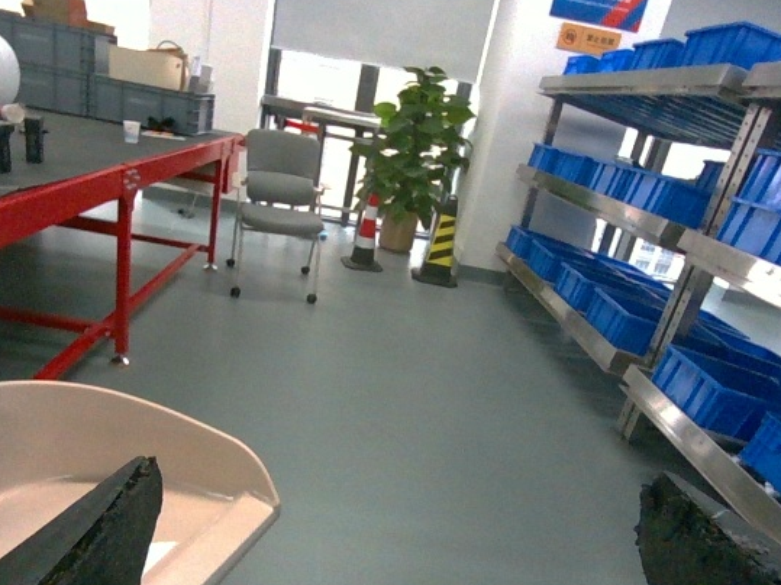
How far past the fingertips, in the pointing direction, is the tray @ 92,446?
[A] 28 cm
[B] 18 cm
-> B
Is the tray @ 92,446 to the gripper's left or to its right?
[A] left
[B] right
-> A
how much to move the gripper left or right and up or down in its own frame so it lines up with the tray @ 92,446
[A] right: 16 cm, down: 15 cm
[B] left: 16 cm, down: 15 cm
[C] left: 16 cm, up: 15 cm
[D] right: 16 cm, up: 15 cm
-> B
